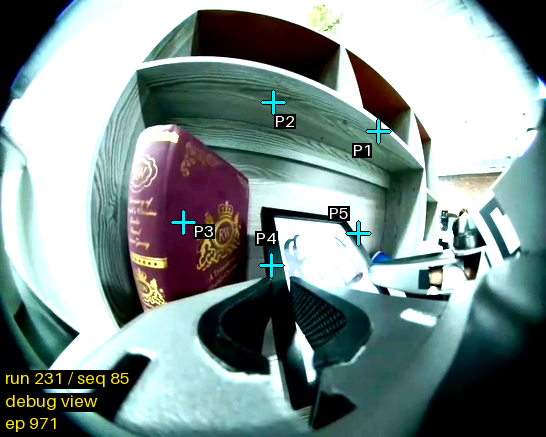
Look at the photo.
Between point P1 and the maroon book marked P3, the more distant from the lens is point P1.
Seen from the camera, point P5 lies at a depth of 31.7 centimetres.
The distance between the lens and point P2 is 14.7 centimetres.
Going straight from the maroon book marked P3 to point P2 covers 18.9 centimetres.
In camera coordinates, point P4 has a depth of 11.7 centimetres.
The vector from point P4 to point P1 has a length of 26.9 centimetres.
